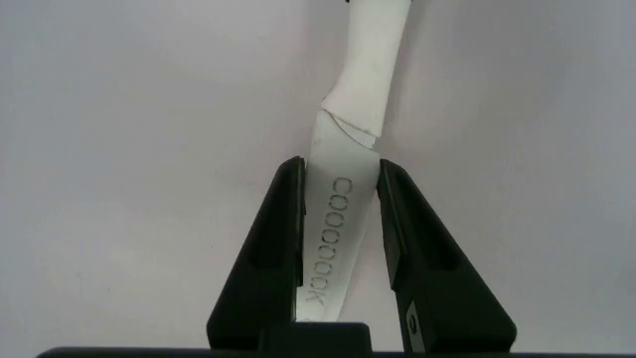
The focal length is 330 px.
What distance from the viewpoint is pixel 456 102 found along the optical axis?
14.9 cm

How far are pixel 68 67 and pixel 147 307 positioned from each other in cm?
12.1

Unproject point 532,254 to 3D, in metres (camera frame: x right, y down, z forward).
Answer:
(0.110, 0.038, 0.165)

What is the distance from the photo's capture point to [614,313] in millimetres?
173

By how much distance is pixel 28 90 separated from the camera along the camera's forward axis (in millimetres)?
145

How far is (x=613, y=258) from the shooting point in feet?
0.541

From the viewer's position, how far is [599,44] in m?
0.141

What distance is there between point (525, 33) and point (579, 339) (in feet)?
0.551

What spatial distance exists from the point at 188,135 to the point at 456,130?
124 mm

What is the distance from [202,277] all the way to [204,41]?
0.113m

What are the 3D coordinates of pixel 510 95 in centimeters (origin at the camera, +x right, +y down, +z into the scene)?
(8.9, -3.8, 14.8)

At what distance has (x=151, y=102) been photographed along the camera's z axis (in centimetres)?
14.7

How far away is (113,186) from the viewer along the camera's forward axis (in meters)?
0.154

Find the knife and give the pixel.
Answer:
[370, 69]

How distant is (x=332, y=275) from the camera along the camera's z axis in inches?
5.86
